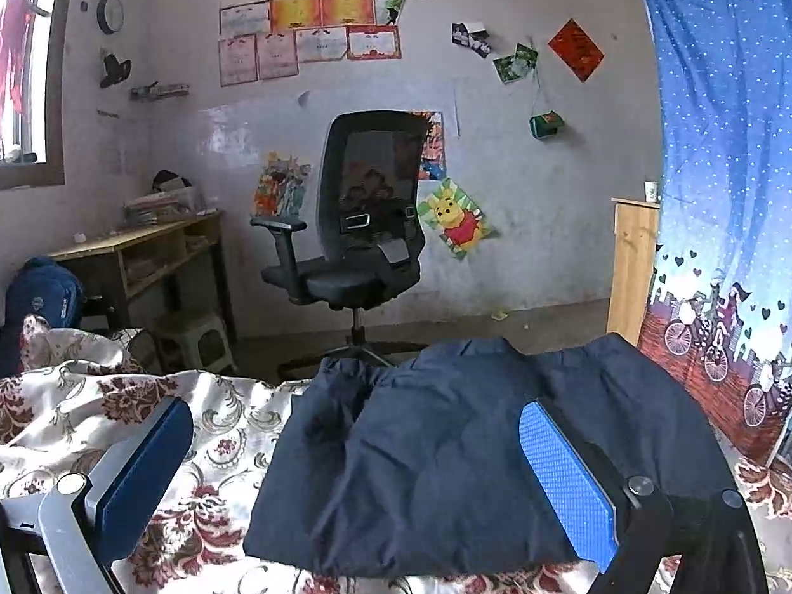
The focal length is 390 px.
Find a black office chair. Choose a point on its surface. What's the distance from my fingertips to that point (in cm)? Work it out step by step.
Where the fingertips would meet: at (350, 388), depth ≈ 13.1 cm
Black office chair: at (357, 235), depth ≈ 112.7 cm
Forward = object depth - fingertip depth = 112.7 - 13.1 = 99.6 cm
Right of the fingertips ≈ 1.9 cm
Down from the fingertips ≈ -18.2 cm
Straight-line distance = sqrt(forward^2 + right^2 + down^2) = sqrt(99.6^2 + 1.9^2 + (-18.2)^2) = 101.3 cm
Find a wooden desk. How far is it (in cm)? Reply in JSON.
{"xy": [148, 254], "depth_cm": 109.7}
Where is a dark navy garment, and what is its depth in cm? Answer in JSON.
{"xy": [433, 451], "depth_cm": 33.3}
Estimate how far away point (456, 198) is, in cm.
192.7
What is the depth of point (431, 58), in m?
1.728
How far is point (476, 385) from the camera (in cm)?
38.6
